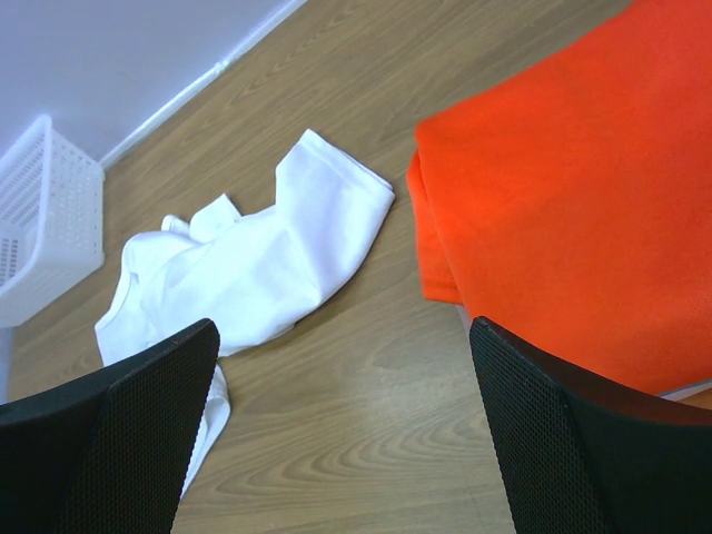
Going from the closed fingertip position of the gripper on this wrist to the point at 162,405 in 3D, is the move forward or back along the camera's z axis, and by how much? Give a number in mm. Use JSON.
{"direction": "back", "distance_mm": 42}

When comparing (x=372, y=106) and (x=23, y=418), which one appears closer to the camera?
(x=23, y=418)

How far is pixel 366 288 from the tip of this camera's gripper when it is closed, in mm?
242

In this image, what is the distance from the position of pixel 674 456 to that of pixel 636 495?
0.043ft

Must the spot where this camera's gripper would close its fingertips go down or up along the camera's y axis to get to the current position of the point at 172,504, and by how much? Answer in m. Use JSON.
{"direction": "down", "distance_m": 0.041}

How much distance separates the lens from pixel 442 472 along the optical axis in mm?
318

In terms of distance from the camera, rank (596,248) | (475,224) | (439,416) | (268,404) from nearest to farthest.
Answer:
(596,248) < (475,224) < (439,416) < (268,404)

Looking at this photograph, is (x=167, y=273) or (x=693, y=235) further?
(x=167, y=273)

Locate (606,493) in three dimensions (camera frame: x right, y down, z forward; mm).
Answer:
(38, 35, 67)

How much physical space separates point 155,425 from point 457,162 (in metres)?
0.229

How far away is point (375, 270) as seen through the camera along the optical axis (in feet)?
1.276

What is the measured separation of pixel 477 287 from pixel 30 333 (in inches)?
32.43

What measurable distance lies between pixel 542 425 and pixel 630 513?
0.026 meters

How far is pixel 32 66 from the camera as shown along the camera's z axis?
0.574 m

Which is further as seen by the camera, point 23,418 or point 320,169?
point 320,169

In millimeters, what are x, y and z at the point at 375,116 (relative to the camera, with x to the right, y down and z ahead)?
(16, -151, 429)

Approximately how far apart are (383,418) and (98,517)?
290mm

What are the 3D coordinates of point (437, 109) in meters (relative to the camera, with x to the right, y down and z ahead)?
(0.071, -0.143, 0.391)

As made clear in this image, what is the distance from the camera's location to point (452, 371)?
13.04 inches

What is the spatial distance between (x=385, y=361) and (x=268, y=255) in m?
0.142

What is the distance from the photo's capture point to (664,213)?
8.01 inches

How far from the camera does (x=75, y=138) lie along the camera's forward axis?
2.292 feet

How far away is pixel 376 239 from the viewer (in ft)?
1.297

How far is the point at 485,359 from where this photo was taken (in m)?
0.132

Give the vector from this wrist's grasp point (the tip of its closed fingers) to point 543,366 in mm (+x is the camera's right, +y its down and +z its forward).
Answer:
(47, 2, -52)

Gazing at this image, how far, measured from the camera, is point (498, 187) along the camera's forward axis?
255 millimetres

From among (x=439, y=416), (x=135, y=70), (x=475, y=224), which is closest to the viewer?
(x=475, y=224)
